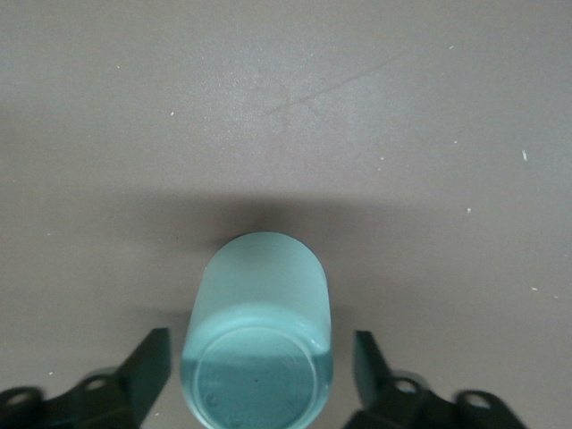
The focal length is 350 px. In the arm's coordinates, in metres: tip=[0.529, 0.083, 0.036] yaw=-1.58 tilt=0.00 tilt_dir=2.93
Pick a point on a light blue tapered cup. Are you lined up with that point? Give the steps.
Light blue tapered cup: at (256, 362)
Going straight down, the gripper lands at: (265, 341)
Gap right in the image: about -0.001 m
Gap up in the image: about 0.014 m, ignoring height (the point only appears below the landing spot because of the viewpoint)
Image right, in the arm's axes = (cos(yaw), sin(yaw)) = (cos(-1.58), sin(-1.58)) = (-0.009, -1.000)
Image up, in the arm's axes = (-sin(yaw), cos(yaw)) = (1.000, -0.009)
Move = gap right * image right + gap up * image up = -0.001 * (-0.009, -1.000) + 0.014 * (1.000, -0.009) = (0.014, 0.001) m
New position = tip + move = (0.529, 0.083) + (0.014, 0.001) = (0.543, 0.084) m
Distance to move = sqrt(0.014^2 + 0.001^2) = 0.014 m
Lined up (within 0.02 m)? 0.014 < 0.02, so yes
